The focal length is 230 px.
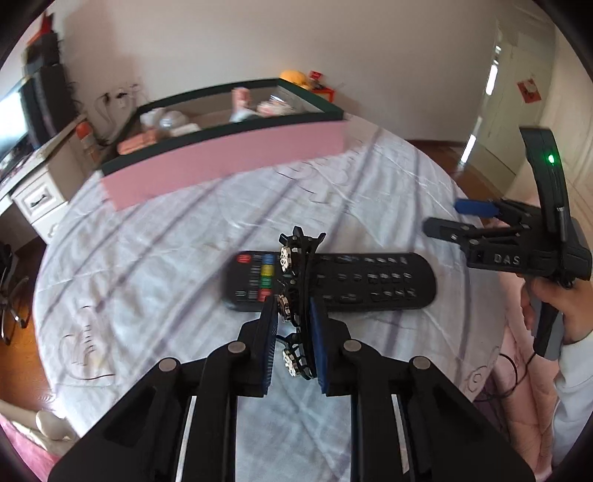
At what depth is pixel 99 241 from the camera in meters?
0.169

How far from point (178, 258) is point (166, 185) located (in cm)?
9.7

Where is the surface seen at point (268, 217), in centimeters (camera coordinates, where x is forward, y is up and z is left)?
(19.6, 2.3, 2.0)

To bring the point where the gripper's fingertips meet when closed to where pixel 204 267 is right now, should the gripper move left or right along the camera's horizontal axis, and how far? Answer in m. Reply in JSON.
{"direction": "left", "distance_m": 0.064}

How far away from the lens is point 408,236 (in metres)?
0.183

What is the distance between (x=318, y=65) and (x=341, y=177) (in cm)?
137.6

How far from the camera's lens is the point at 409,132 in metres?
1.795

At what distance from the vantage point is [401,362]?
66 mm

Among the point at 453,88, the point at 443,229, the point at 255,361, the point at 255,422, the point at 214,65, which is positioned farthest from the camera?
the point at 453,88

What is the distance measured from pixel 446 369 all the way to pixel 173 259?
0.215m

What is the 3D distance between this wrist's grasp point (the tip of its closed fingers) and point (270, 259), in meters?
0.038

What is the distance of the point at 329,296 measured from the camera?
0.450 ft

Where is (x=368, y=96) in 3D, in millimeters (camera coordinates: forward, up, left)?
(1391, 1117, -584)

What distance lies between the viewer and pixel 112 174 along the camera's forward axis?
0.171m

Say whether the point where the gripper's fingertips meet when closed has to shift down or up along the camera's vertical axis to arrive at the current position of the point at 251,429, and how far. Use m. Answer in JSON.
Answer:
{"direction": "down", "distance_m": 0.065}

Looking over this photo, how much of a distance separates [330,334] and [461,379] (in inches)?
4.68

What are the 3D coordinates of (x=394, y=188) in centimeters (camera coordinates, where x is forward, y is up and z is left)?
(22.7, 6.0, -11.3)

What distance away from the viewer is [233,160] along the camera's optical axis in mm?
225

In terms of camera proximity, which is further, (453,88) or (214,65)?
(453,88)

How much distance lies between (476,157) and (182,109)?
305.8 cm

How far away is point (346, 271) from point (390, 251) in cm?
5.2

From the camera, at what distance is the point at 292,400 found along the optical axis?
105 mm

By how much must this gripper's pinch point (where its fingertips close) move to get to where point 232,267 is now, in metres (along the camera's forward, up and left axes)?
(0.022, 0.019, 0.040)

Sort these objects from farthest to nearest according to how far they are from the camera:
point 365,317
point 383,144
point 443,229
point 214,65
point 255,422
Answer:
point 214,65 > point 383,144 > point 443,229 > point 365,317 > point 255,422

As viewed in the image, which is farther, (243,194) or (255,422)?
(243,194)

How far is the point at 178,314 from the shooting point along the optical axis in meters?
0.134

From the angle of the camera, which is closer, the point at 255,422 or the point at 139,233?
the point at 255,422
